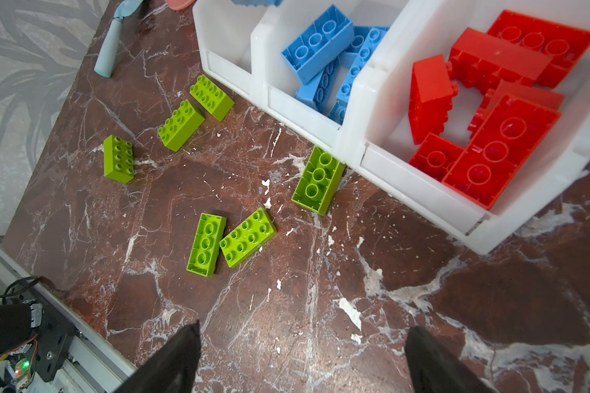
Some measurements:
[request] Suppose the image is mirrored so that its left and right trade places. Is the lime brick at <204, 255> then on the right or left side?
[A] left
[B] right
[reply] B
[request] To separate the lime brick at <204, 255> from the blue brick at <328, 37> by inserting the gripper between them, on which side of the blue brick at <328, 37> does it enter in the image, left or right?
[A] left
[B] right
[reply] A
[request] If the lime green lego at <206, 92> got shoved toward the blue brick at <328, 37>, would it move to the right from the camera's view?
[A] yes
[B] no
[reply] A
